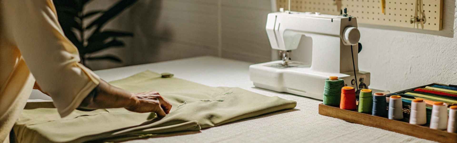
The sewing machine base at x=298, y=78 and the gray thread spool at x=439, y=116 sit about 0.61 meters from each other.
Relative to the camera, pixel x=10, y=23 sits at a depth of 1.80 meters.
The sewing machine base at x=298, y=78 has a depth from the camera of 2.36 meters.
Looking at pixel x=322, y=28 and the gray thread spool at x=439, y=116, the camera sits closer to the gray thread spool at x=439, y=116.
